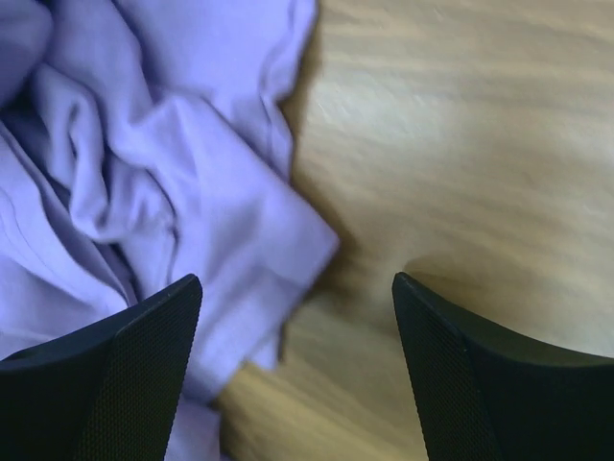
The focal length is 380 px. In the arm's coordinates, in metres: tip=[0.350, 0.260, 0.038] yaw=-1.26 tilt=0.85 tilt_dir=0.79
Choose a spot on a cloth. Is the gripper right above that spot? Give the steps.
Cloth: at (146, 141)
Spot straight below the gripper: (309, 274)
Offset right in the image: about -0.066 m
Offset up in the image: about 0.058 m
Image right, in the arm's axes = (cos(yaw), sin(yaw)) = (cos(-1.26), sin(-1.26)) = (0.306, -0.952)
Image up, in the arm's axes = (-sin(yaw), cos(yaw)) = (0.952, 0.306)
Move = offset right * image right + offset up * image up = -0.066 * (0.306, -0.952) + 0.058 * (0.952, 0.306) = (0.035, 0.081) m
Target = tip + move = (0.350, 0.260) + (0.035, 0.081) = (0.385, 0.341) m
Distance to move = sqrt(0.035^2 + 0.081^2) = 0.088 m
Lined up (within 0.02 m)? 0.088 >= 0.02, so no
